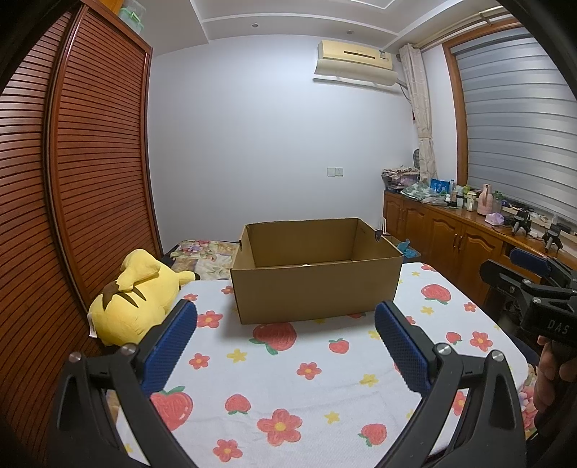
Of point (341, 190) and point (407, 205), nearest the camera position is point (407, 205).
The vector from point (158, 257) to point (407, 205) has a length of 2.10 meters.
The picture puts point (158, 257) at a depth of 1.21 meters.
